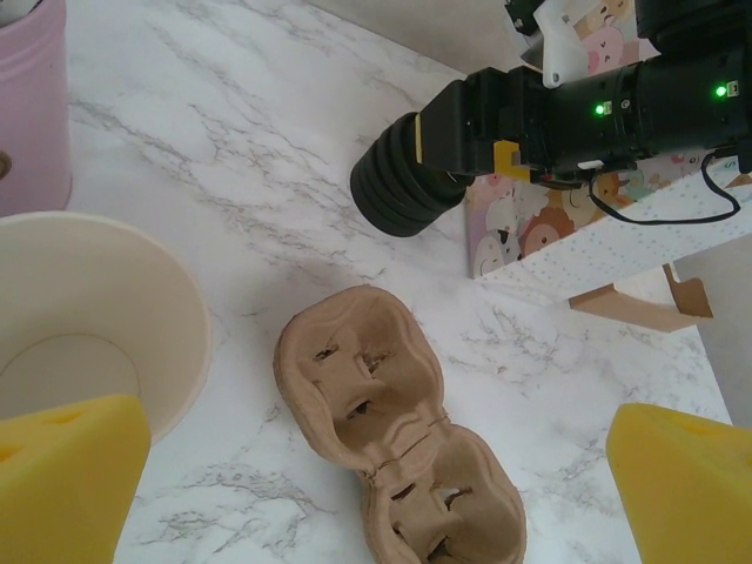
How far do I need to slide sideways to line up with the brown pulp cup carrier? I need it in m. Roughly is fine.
left: 0.02 meters
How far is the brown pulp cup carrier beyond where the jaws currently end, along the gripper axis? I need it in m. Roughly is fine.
approximately 0.19 meters
